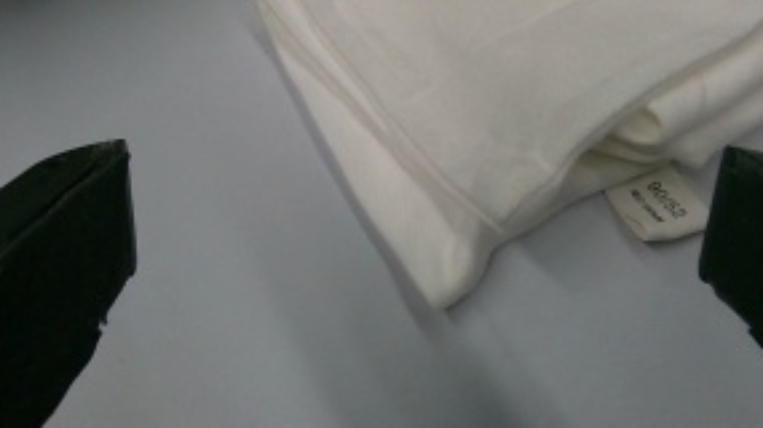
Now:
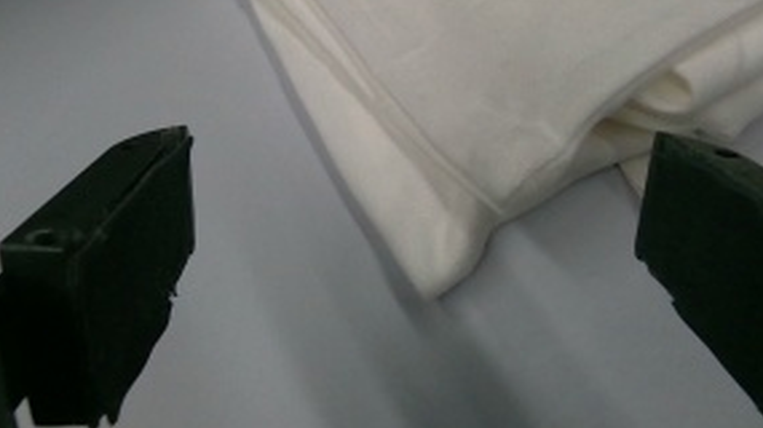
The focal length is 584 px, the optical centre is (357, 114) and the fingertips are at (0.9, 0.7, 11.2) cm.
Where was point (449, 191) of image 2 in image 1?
[455, 214]
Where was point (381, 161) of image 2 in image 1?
[395, 189]
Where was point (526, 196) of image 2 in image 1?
[522, 218]
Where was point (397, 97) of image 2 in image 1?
[409, 132]
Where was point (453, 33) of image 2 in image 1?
[458, 76]
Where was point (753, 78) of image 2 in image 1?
[715, 115]
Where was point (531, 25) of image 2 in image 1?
[525, 69]
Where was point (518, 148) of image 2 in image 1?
[514, 176]
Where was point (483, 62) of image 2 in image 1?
[484, 102]
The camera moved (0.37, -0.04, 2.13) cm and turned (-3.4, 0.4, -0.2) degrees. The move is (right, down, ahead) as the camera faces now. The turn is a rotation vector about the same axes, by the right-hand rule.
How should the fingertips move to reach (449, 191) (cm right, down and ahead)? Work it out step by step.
Same point in image 1: (455, 214)
Lens distortion: small
With the camera's turn undone = (455, 214) rotated by (3.4, -0.4, 0.2) degrees = (450, 179)
Disparity in y = 179 − 191 = -12 px
Pixels from centre = 179 − 114 = 65 px
Depth = (focal length × move down − pixels from centre × move ahead) / disparity = (584 × (-0.04) − 65 × 2.13) / (-12) = (-23.36 − 138.45) / (-12) = -161.81 / (-12) = 13.5 cm
Right of the camera = (x − centre x) × depth / focal length = (449 − 357) × 13.5 / 584 = 2.1 cm
Down from the camera = (y − centre y) × depth / focal length = (191 − 114) × 13.5 / 584 = 1.8 cm
Offset = (right, down, depth) − fingertips = (2.1, 1.8, 13.5) − (0.9, 0.7, 11.2) = (1.2, 1.1, 2.3) cm
Would the fingertips close on that exact spot? no
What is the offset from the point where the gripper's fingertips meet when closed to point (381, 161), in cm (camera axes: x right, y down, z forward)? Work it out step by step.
Same point in image 1: (395, 189)
Lens distortion: small
With the camera's turn undone = (395, 189) rotated by (3.4, -0.4, 0.2) degrees = (390, 154)
Disparity in x = 390 − 381 = 9 px, too small to triangulate
Estimated depth ≈ 15.4 cm
Right of the camera = (x − centre x) × depth / focal length = (381 − 357) × 15.4 / 584 = 0.6 cm
Down from the camera = (y − centre y) × depth / focal length = (161 − 114) × 15.4 / 584 = 1.2 cm
Offset = (right, down, depth) − fingertips = (0.6, 1.2, 15.4) − (0.9, 0.7, 11.2) = (-0.3, 0.5, 4.2) cm
Would the fingertips close on that exact spot? no
